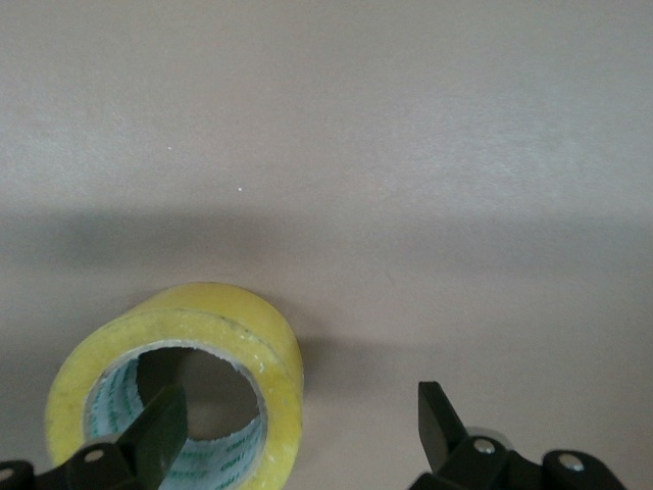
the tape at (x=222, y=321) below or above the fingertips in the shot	above
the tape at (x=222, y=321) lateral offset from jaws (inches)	1.2 to the left
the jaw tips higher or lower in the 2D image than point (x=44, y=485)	higher
